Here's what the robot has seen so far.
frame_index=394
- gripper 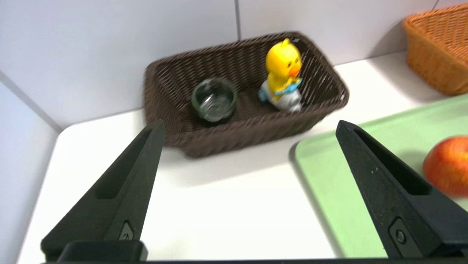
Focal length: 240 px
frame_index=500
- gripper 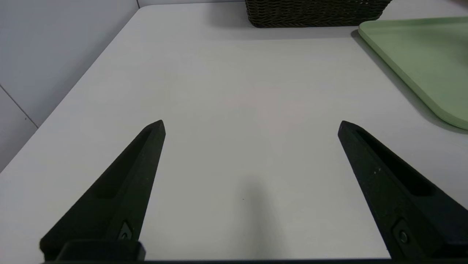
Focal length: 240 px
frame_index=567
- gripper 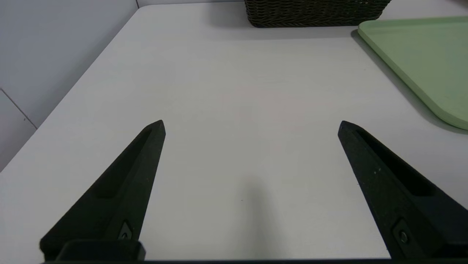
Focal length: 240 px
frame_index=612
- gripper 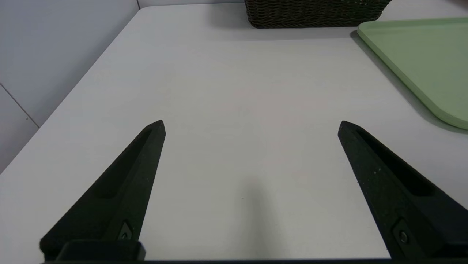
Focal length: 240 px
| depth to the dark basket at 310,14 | 16.3 inches |
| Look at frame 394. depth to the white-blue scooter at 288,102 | 16.3 inches |
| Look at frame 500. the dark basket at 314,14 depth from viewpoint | 16.3 inches |
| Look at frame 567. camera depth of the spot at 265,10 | 16.1 inches |
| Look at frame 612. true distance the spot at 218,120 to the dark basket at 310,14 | 11.4 inches |
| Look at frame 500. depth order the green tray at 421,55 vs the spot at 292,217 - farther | The green tray at 421,55 |
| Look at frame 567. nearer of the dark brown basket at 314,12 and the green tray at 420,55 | The green tray |
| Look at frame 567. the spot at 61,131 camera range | 10.2 inches |
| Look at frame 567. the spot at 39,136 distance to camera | 10.1 inches |
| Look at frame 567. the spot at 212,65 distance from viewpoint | 13.7 inches |
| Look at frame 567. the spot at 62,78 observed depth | 13.0 inches |
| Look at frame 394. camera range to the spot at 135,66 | 17.2 inches |
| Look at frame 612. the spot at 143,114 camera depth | 10.9 inches |
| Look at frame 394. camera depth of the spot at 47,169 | 17.4 inches |
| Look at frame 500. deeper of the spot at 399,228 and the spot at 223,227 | The spot at 223,227 |
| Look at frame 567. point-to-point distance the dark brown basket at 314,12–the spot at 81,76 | 15.8 inches |
